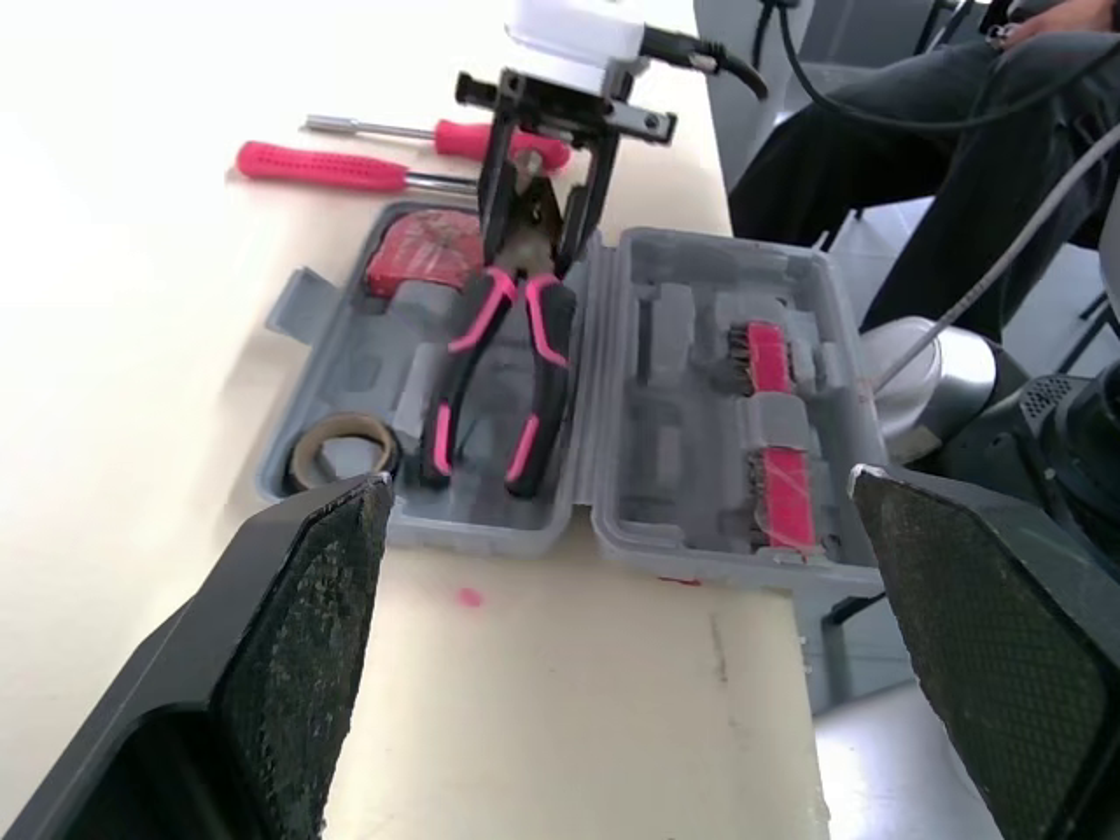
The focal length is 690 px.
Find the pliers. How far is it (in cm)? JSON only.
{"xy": [522, 261], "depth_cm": 30.3}
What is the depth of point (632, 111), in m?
0.272
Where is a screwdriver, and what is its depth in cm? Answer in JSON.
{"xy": [464, 140], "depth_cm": 43.1}
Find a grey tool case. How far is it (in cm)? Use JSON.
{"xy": [662, 433], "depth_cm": 28.5}
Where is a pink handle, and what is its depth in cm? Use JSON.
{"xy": [263, 161], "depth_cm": 40.5}
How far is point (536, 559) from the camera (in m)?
0.258
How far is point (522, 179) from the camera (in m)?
0.312
